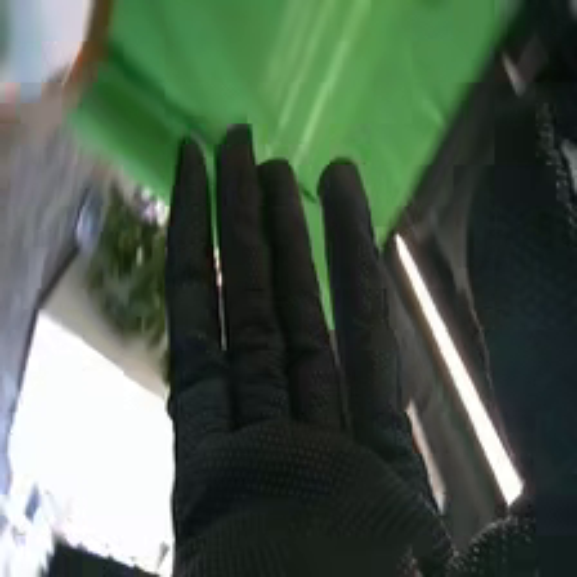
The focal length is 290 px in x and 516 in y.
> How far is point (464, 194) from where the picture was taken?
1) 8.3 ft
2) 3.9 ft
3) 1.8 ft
1
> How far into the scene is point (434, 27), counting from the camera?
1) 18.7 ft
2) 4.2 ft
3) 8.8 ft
2
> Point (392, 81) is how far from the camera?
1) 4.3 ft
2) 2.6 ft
1
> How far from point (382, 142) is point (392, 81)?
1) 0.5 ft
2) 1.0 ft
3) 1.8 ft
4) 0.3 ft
1
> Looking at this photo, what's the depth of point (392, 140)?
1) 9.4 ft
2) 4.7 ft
2
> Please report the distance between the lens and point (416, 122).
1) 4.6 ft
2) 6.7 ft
1
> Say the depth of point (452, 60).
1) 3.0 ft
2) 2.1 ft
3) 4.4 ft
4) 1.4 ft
3
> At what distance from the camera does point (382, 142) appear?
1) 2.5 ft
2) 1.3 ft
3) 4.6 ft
3
